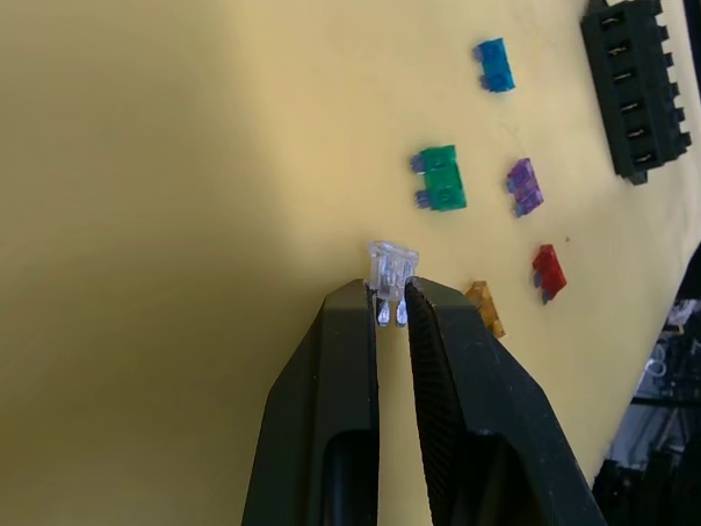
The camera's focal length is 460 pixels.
For this image, is the camera closer to the grey fuse seen at x=391, y=263 or not, when compared with the spot at pixel x=9, y=152? -> no
Determine whether the spot at pixel x=88, y=81 is positioned at a distance of less than 10 cm from the camera. -> yes
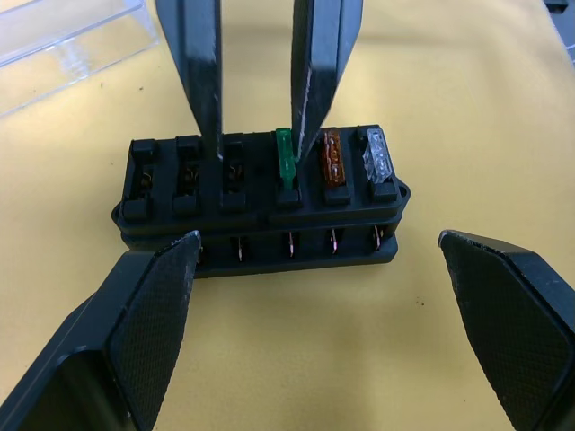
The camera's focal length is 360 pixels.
For this image, is the camera closer to the grey fuse seen at x=378, y=161 or not, when compared with the spot at pixel x=494, y=285? -> no
Determine whether the amber fuse seen at x=332, y=161 is positioned at a distance of less than 8 cm from the camera. -> no
